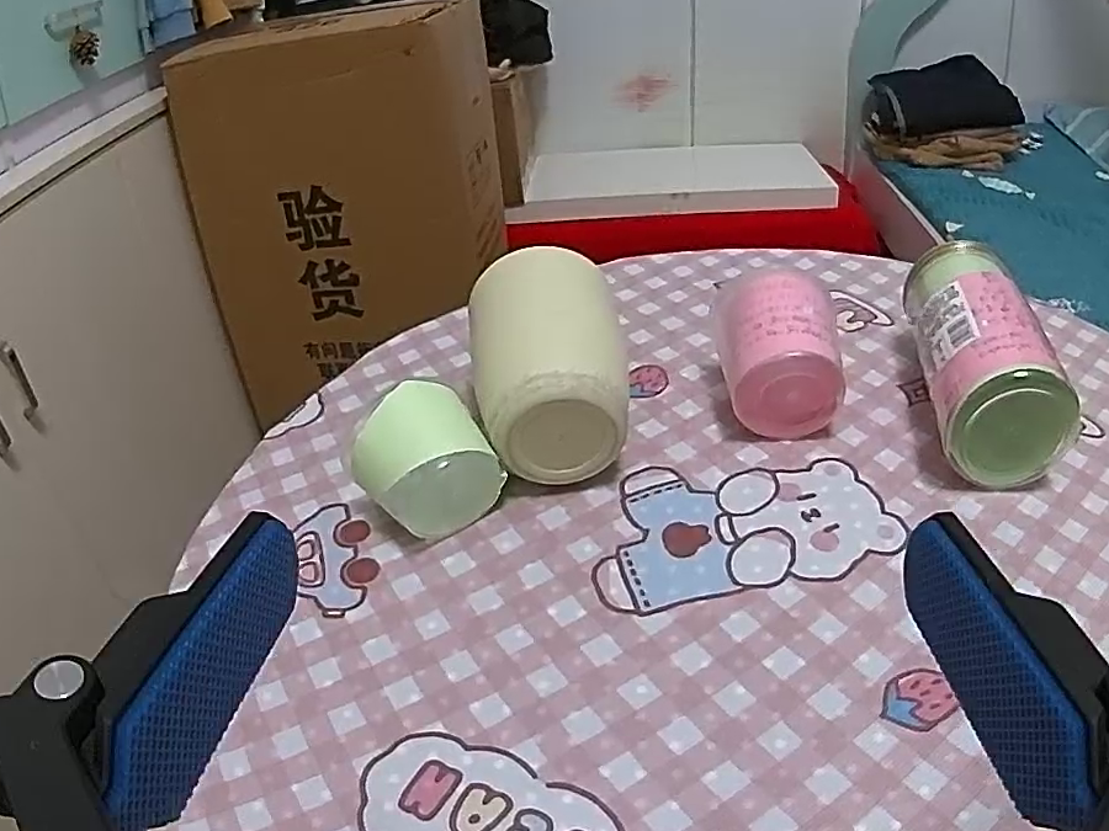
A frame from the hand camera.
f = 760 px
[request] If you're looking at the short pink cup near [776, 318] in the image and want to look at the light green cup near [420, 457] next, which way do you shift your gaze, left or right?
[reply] left
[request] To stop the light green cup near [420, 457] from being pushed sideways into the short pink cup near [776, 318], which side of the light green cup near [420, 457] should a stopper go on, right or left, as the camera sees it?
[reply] right
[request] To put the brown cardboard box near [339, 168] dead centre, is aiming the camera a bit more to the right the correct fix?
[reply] no
